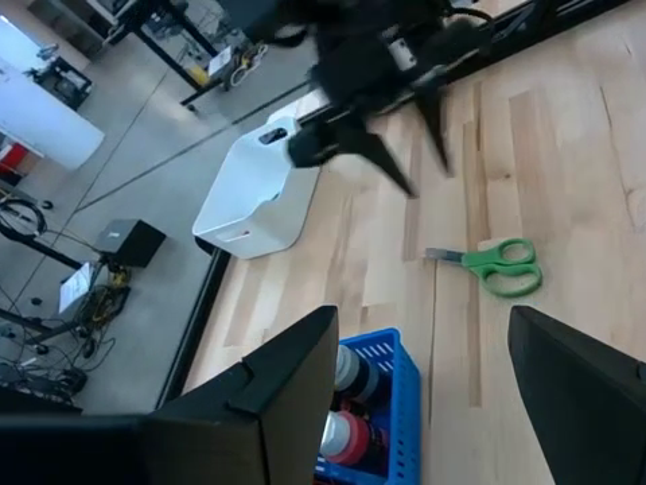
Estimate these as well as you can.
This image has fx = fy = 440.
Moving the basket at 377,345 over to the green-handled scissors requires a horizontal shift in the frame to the right.
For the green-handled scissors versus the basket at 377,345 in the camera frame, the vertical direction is up.
